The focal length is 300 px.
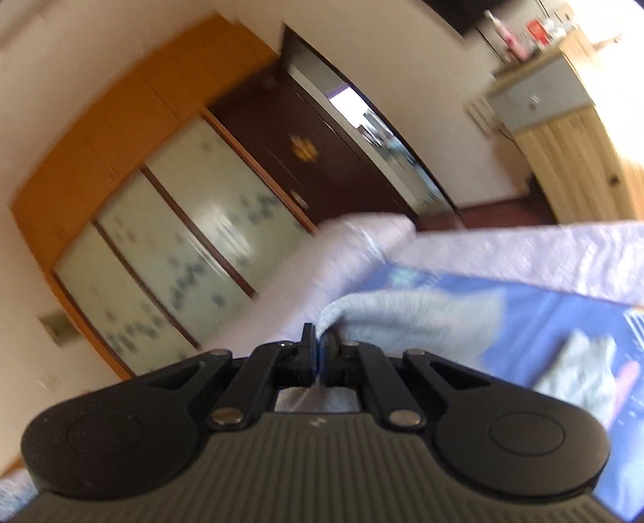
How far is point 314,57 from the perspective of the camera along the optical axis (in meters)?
2.111

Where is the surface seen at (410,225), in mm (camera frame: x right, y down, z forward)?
(325, -117, 991)

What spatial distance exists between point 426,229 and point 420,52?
148.8 cm

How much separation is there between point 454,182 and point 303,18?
155.7cm

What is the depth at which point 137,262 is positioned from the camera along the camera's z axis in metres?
1.999

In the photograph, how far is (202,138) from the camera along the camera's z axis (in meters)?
2.098

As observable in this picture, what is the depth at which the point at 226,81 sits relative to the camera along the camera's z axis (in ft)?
6.823

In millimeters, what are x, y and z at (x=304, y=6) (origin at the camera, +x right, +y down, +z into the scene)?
(-70, -1671, 1451)

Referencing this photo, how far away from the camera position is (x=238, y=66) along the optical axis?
2.095 m

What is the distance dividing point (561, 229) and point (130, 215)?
2465 mm

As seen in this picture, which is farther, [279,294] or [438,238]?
[279,294]

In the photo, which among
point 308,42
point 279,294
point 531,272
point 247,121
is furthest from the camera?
point 247,121

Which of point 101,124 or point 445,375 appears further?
point 101,124

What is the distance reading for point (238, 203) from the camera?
2166 millimetres

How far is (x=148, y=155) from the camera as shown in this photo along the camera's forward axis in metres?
1.974

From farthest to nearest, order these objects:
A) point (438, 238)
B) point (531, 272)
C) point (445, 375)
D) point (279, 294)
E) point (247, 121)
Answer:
1. point (247, 121)
2. point (279, 294)
3. point (438, 238)
4. point (531, 272)
5. point (445, 375)

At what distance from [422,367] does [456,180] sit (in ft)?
6.687

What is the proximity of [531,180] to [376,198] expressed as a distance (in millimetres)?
1634

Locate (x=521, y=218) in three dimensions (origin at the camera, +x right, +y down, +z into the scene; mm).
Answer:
(1118, -228, 1347)

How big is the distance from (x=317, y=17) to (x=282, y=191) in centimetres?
130.8

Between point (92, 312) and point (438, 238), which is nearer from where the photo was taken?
point (438, 238)

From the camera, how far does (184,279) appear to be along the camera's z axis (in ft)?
6.844

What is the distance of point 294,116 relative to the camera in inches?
97.26
